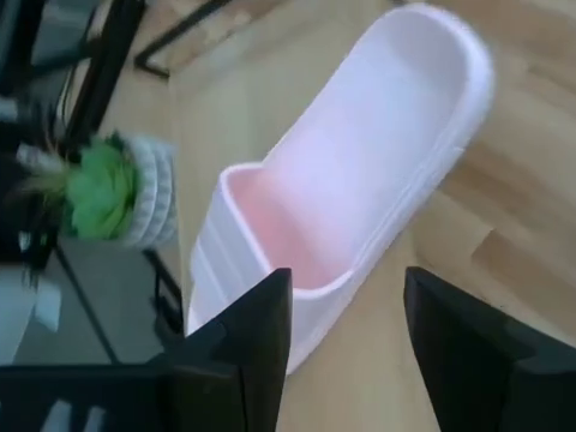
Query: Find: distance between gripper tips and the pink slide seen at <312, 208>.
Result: ~136 mm
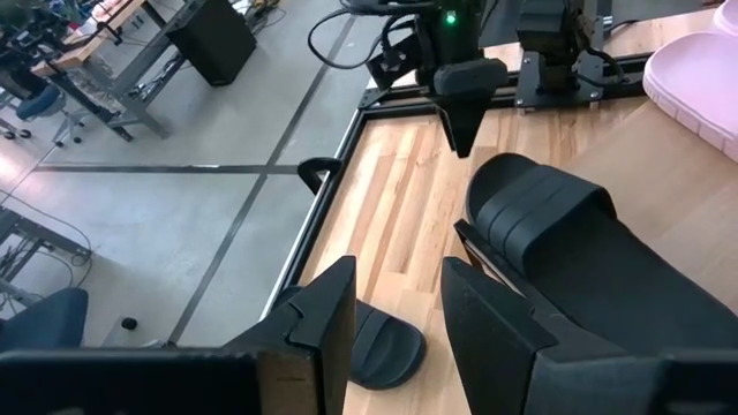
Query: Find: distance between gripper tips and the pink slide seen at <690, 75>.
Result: ~420 mm
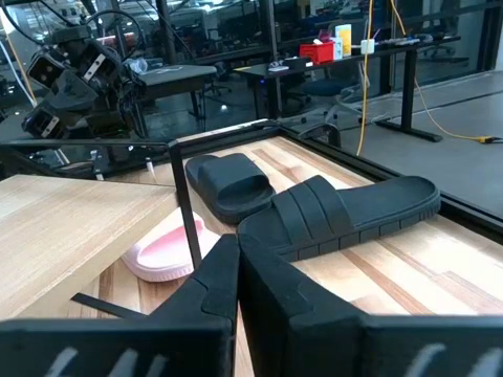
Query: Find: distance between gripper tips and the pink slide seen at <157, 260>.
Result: ~281 mm
